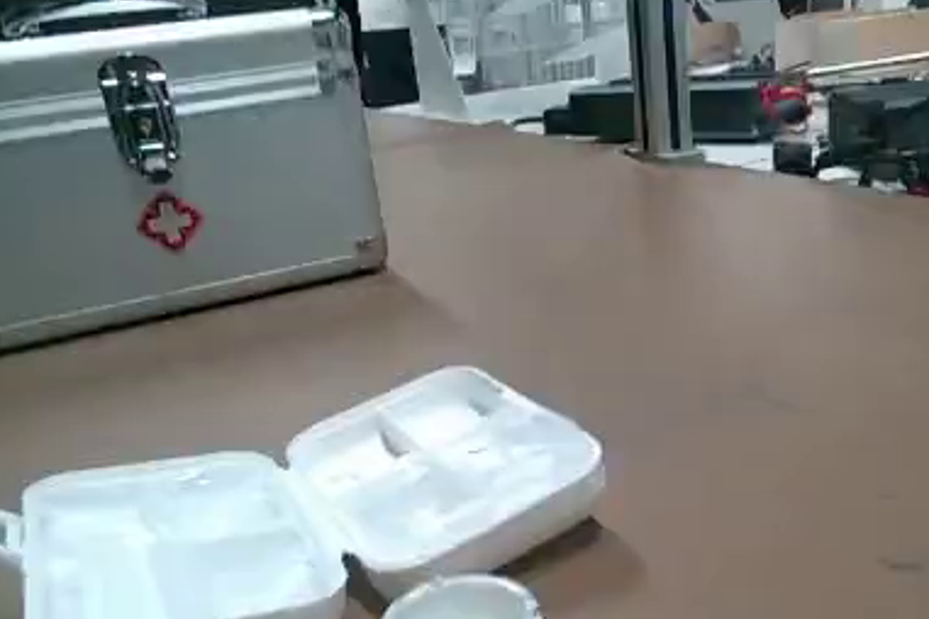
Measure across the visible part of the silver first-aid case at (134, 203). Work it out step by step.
Physical span ≈ 15.4 cm
Edge pixels: (101, 29), (155, 314)
Apparent span = sqrt((155 - 101)^2 + (314 - 29)^2) = 290 px
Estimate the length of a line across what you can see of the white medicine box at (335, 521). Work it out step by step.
Physical span ≈ 15.1 cm
Edge pixels: (26, 605), (600, 449)
Apparent span = sqrt((600 - 26)^2 + (605 - 449)^2) = 595 px
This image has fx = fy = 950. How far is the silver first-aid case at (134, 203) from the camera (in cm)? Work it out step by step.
Distance from the camera = focal length * physical span / apparent span = 950 * 15.4 / 290 = 50.4 cm
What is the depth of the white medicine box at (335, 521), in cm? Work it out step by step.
Distance from the camera = focal length * physical span / apparent span = 950 * 15.1 / 595 = 24.1 cm
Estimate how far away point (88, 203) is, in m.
0.509
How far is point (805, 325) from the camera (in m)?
0.427
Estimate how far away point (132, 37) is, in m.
0.501
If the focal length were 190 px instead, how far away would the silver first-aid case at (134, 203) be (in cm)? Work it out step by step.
Distance from the camera = focal length * physical span / apparent span = 190 * 15.4 / 290 = 10.1 cm
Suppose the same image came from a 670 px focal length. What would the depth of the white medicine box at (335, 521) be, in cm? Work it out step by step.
Distance from the camera = focal length * physical span / apparent span = 670 * 15.1 / 595 = 17.0 cm
